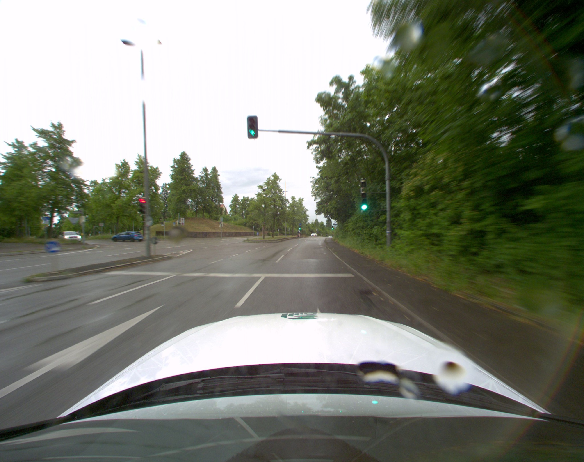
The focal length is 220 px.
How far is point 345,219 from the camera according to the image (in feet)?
92.6

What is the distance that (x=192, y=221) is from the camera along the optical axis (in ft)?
162

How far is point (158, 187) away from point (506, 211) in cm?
4416

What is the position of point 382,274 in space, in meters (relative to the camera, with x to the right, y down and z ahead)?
(2.69, 1.39, 6.81)

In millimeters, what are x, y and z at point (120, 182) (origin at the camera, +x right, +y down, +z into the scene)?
(-31740, -8414, 39437)

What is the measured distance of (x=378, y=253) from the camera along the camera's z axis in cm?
1025

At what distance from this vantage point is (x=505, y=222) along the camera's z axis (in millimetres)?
5067

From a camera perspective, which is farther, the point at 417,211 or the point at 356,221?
the point at 356,221

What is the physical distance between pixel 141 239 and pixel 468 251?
124 ft

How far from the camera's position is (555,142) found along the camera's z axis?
148 inches

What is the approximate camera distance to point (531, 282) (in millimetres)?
3849

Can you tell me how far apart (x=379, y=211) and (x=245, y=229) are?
5810 cm

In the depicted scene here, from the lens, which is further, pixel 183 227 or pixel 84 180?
pixel 183 227

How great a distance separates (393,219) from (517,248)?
5.76 m

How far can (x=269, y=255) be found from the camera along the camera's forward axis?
46.6ft

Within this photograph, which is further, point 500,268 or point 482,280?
point 500,268

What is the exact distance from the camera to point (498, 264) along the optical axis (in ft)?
16.2

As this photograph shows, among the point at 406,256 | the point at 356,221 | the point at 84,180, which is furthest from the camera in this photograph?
the point at 84,180

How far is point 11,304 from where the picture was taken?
4479 millimetres

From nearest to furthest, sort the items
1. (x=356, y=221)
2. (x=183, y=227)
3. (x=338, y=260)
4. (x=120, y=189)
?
(x=338, y=260) → (x=356, y=221) → (x=120, y=189) → (x=183, y=227)

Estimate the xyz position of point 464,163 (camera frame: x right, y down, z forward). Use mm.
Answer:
(4919, -1902, 6370)

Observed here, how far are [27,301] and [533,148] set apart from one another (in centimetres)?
1118

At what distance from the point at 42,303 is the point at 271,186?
35048mm
